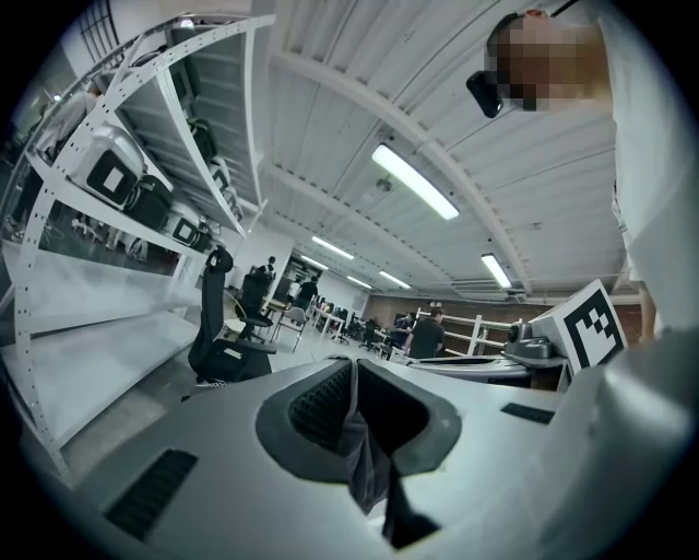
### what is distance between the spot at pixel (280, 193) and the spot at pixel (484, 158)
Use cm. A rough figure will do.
357 cm or so.

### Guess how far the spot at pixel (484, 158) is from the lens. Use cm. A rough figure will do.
About 117 cm from the camera.

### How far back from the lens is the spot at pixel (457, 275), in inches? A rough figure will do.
The depth is 148 in.

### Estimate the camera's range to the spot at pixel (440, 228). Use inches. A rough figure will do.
99 in.

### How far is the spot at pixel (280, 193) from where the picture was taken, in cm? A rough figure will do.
Its depth is about 318 cm.

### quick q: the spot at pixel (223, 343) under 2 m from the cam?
Yes.

